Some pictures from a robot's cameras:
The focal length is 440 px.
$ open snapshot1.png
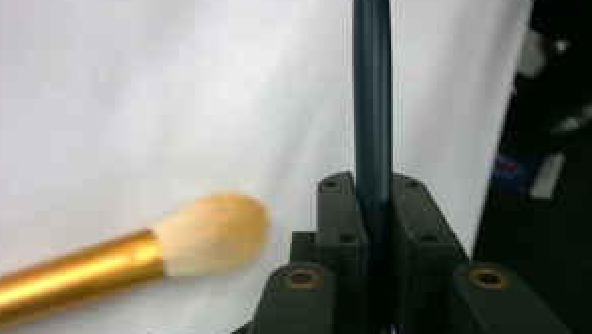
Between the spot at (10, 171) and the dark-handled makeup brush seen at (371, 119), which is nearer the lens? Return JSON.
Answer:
{"estimate": "dark-handled makeup brush seen at (371, 119)"}
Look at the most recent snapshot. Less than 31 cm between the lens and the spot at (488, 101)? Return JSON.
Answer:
{"estimate": true}
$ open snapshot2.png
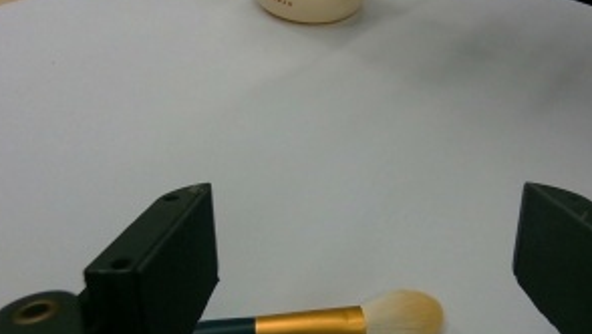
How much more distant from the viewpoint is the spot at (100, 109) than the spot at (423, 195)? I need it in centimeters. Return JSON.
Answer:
{"estimate_cm": 4.2}
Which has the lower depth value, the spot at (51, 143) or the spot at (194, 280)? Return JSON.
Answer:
{"estimate": "spot at (194, 280)"}
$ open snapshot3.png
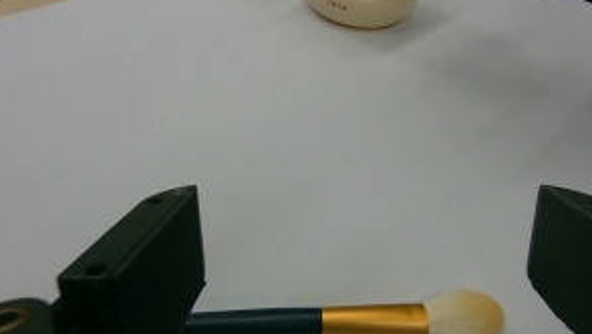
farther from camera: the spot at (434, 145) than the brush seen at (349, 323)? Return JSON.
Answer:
{"estimate": true}
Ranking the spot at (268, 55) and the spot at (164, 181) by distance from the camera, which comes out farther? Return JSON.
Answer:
{"estimate": "spot at (268, 55)"}
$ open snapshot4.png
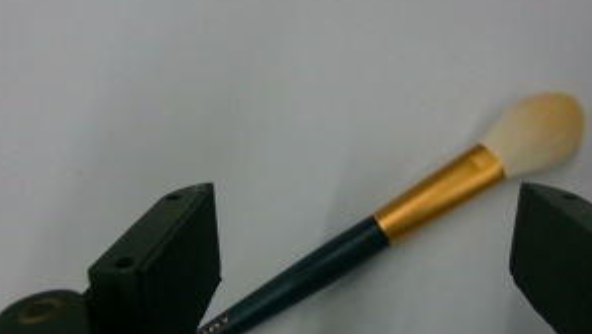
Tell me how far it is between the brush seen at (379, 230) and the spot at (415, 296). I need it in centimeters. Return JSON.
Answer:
{"estimate_cm": 2.7}
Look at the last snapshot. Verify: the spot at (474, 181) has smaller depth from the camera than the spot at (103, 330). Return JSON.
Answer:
{"estimate": false}
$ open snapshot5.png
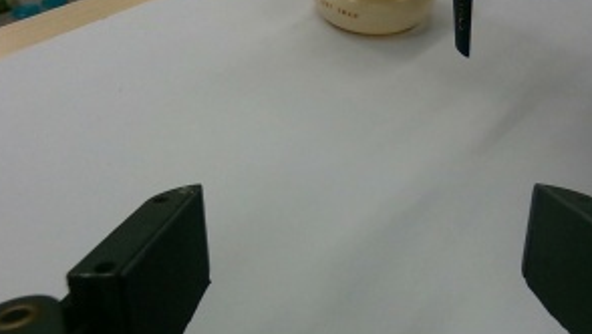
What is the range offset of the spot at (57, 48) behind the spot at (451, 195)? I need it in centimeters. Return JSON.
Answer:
{"estimate_cm": 12.3}
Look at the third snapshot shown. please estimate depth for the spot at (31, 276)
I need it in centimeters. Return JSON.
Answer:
{"estimate_cm": 20.3}
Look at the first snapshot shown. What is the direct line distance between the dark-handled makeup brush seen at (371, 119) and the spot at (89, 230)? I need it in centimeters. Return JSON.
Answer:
{"estimate_cm": 9.6}
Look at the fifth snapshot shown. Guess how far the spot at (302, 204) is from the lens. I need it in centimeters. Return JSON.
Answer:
{"estimate_cm": 24.1}
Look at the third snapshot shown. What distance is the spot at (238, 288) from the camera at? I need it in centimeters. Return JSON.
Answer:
{"estimate_cm": 20.3}
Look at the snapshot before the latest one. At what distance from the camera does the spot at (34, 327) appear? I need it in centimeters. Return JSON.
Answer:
{"estimate_cm": 6.4}
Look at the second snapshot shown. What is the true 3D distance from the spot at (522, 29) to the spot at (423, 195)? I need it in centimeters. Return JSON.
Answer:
{"estimate_cm": 25.9}
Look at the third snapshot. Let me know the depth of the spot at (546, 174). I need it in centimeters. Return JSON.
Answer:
{"estimate_cm": 26.8}
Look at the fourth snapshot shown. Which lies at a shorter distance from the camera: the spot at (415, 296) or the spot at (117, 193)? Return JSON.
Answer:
{"estimate": "spot at (415, 296)"}
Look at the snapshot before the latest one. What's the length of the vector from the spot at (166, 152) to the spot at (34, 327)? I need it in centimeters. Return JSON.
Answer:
{"estimate_cm": 12.1}
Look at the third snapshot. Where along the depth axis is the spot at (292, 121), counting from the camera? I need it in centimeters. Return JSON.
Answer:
{"estimate_cm": 29.2}
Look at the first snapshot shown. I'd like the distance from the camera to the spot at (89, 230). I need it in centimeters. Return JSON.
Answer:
{"estimate_cm": 13.8}
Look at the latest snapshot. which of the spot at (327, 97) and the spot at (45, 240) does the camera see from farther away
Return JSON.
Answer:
{"estimate": "spot at (327, 97)"}
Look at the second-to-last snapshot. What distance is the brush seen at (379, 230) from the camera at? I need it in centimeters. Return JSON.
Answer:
{"estimate_cm": 14.5}
